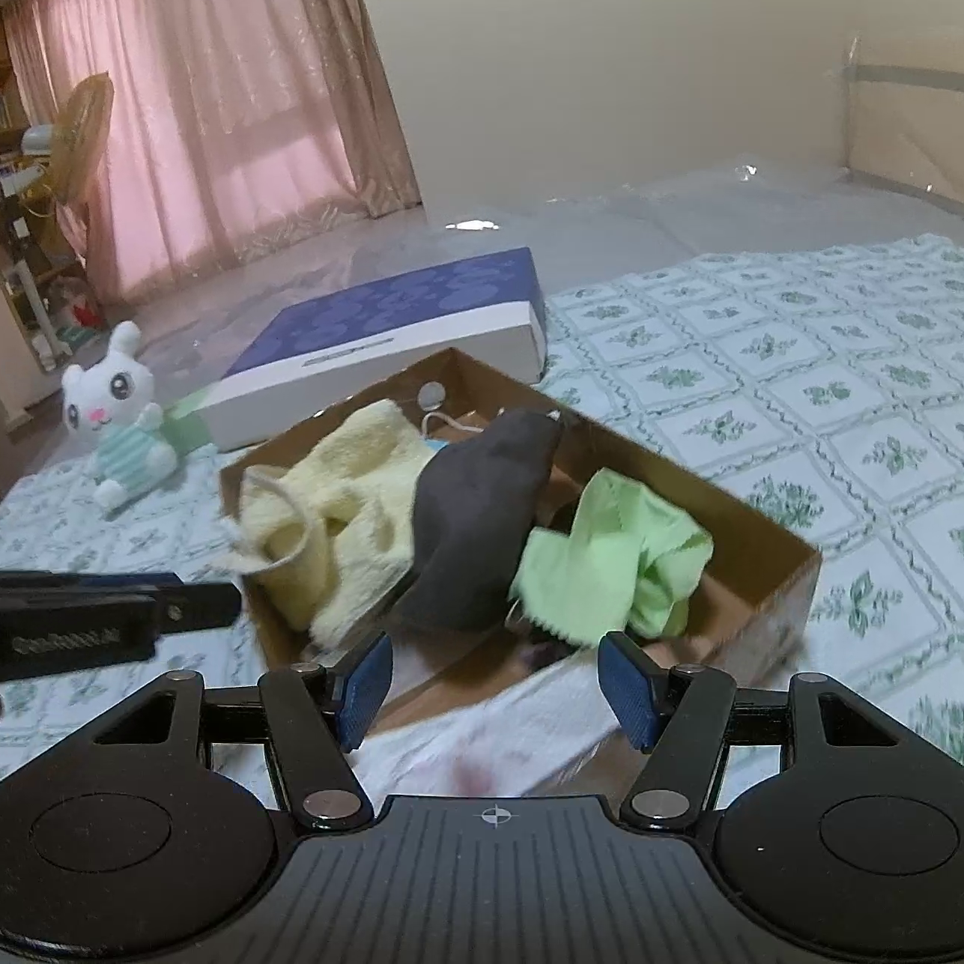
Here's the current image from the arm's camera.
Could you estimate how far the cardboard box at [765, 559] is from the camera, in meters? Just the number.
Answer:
0.236
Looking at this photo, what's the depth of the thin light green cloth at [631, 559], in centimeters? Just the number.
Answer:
25.5
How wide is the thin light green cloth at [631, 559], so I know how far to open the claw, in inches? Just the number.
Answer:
3.1
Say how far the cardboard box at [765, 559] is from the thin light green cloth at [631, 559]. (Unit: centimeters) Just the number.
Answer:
6.3
